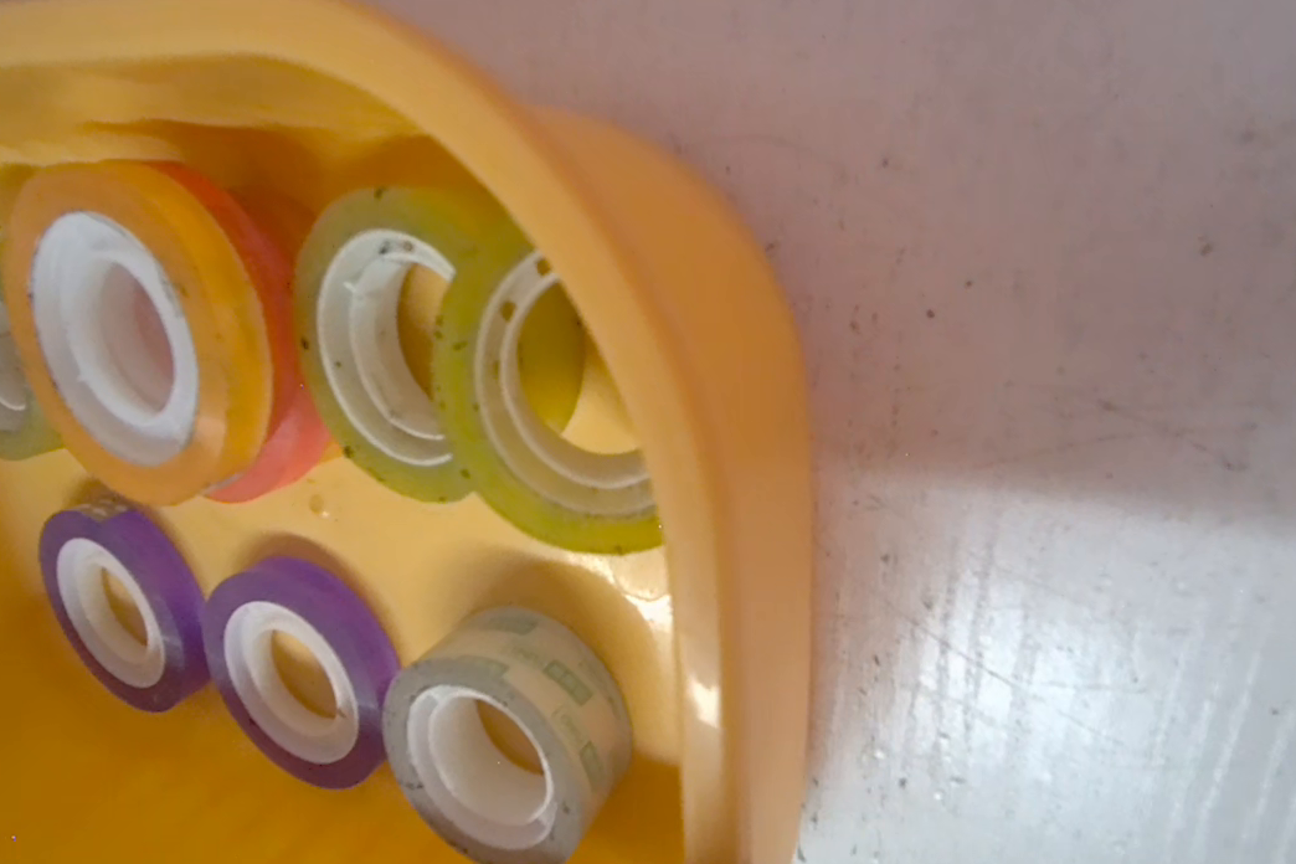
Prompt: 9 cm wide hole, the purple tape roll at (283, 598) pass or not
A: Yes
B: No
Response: A

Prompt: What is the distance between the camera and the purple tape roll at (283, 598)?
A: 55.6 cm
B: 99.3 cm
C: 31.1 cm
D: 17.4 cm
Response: D

